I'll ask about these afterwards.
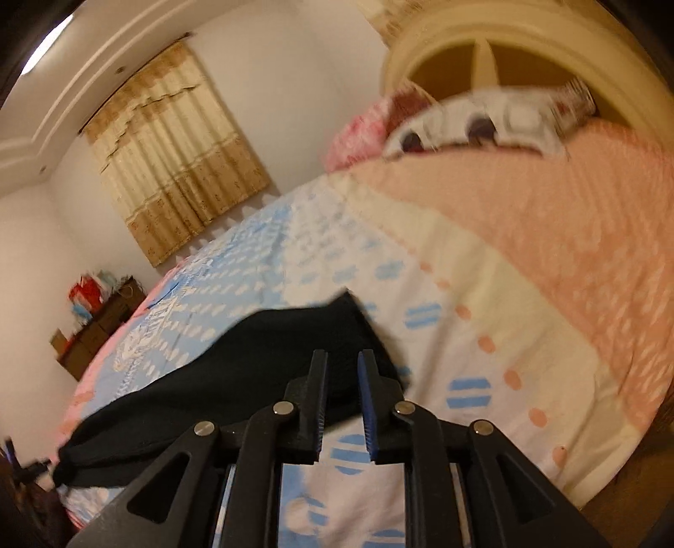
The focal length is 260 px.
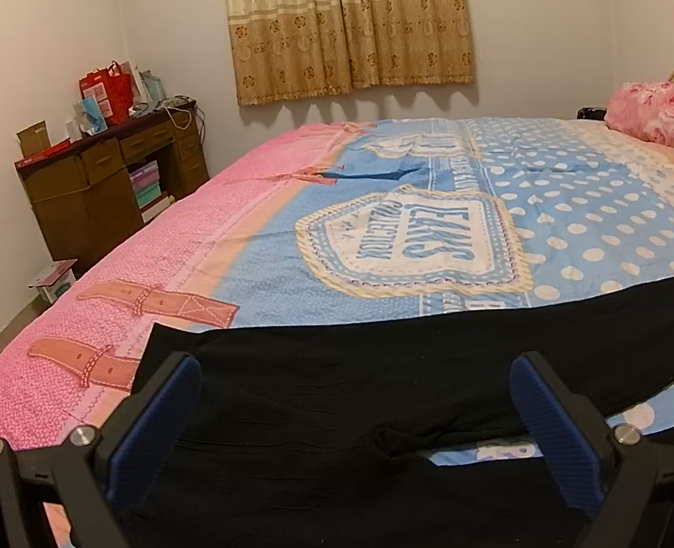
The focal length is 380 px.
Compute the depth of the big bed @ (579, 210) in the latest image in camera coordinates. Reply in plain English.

Roughly 52.5cm from the viewpoint.

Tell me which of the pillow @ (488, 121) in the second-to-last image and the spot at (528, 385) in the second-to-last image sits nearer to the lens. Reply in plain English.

The spot at (528, 385) in the second-to-last image is the nearer one.

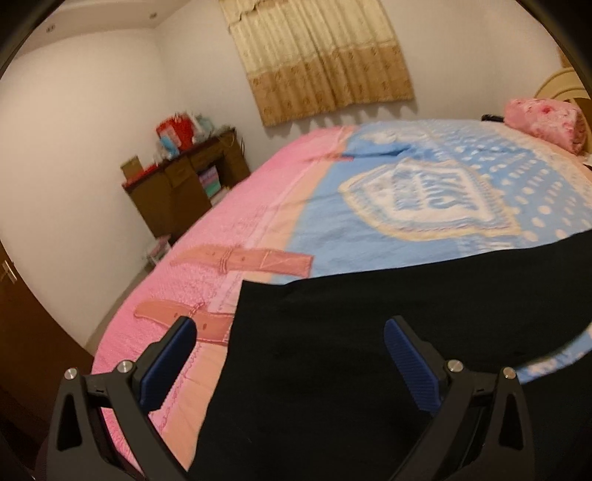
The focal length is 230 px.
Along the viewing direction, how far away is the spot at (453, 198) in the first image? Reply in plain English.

The depth is 32.6cm.

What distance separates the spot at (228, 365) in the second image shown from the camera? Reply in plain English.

34.5cm or so.

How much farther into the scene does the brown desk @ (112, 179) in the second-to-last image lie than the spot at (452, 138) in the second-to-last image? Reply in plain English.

The brown desk @ (112, 179) in the second-to-last image sits 56.7cm further back.

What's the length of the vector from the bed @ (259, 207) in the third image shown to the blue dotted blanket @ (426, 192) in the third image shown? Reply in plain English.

32.6cm or so.

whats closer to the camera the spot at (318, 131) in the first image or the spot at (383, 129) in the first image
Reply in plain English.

It's the spot at (383, 129) in the first image.

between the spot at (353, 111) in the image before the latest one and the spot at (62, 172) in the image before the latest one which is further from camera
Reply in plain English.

That's the spot at (353, 111) in the image before the latest one.

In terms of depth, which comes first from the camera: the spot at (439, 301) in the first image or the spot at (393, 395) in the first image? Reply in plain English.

the spot at (393, 395) in the first image

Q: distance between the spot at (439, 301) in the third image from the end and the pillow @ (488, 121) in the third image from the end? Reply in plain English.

I'd say 45.7cm.

